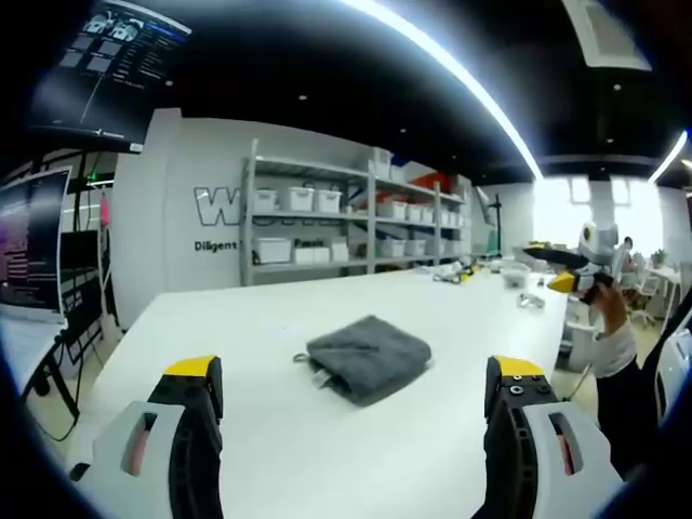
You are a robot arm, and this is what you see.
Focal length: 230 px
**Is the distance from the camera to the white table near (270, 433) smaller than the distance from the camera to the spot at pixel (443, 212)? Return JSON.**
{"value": true}

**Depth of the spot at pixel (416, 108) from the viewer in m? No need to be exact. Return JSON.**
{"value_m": 2.6}

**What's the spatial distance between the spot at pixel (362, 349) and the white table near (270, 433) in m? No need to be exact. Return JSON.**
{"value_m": 0.2}

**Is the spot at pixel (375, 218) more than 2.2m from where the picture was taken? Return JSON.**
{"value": true}

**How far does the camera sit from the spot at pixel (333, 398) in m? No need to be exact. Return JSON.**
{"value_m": 0.3}

